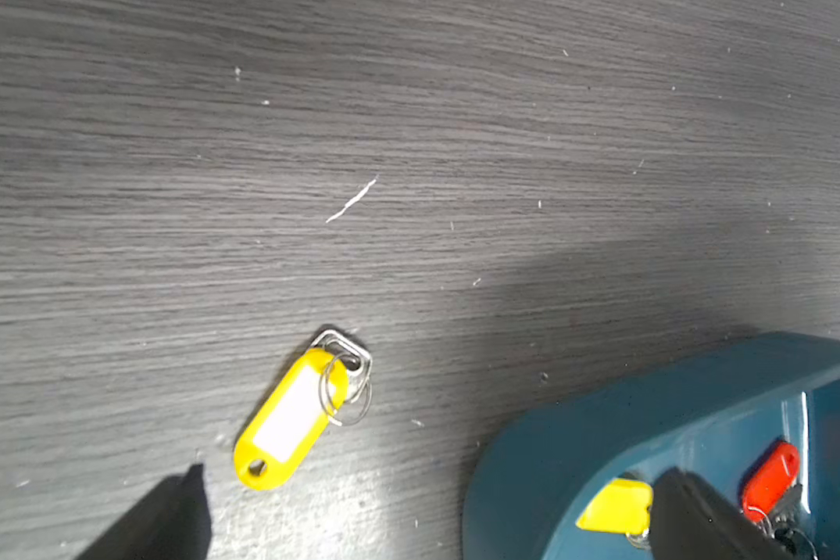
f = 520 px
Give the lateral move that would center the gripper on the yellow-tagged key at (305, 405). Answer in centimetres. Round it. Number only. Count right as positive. -4
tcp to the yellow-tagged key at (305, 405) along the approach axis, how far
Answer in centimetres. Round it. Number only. 7
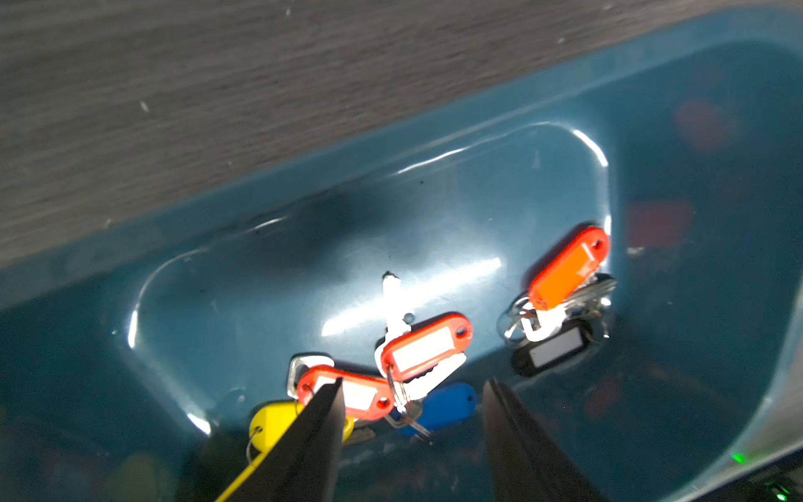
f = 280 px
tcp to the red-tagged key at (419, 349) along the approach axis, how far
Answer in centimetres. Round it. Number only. 4
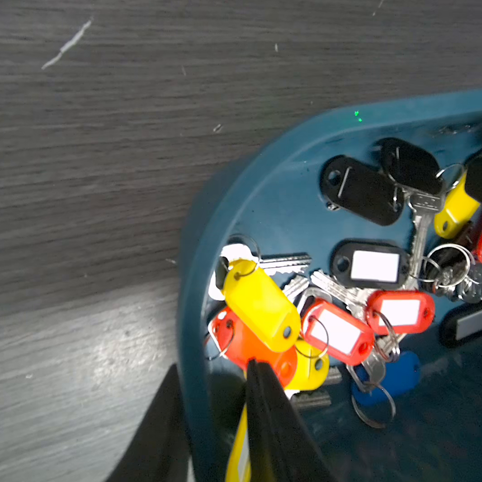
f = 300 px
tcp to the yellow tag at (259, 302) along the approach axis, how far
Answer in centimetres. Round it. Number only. 3
